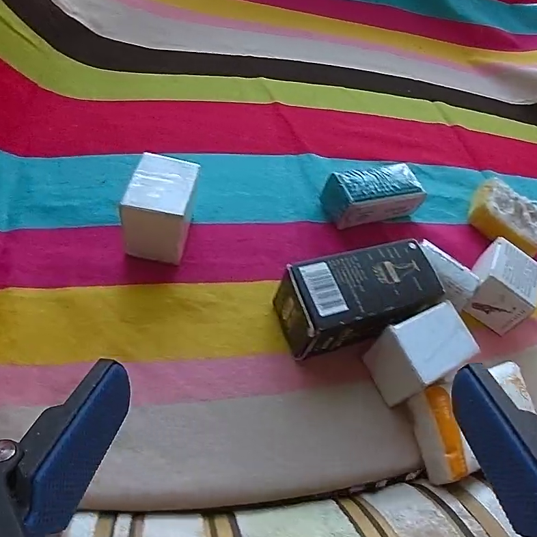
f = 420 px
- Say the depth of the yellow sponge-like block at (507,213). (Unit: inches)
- about 11.5 in
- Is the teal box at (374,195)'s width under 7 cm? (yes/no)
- yes
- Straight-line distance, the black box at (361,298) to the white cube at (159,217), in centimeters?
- about 10.7 cm
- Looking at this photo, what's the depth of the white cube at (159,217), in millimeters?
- about 203 mm
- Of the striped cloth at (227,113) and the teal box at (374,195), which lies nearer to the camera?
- the teal box
